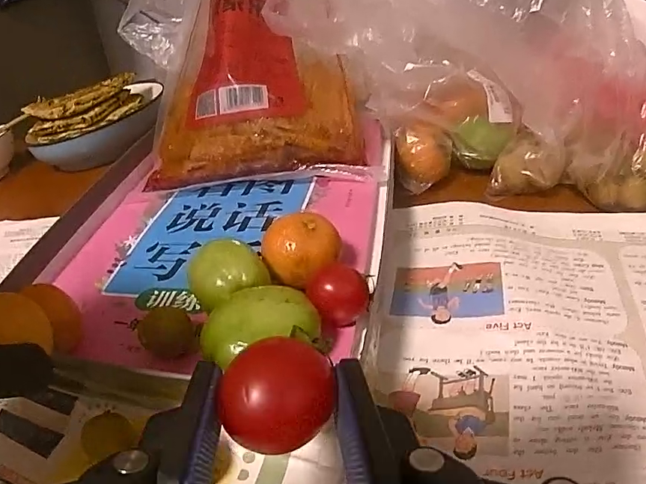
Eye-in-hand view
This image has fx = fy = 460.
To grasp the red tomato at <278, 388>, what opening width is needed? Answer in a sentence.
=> Width-wise, the red tomato at <278, 388> comes in at 0.028 metres.
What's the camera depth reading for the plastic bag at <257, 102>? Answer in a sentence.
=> The plastic bag at <257, 102> lies at roughly 0.333 metres from the camera.
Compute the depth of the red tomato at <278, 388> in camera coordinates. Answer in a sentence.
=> The camera sees the red tomato at <278, 388> at a depth of 0.105 metres.
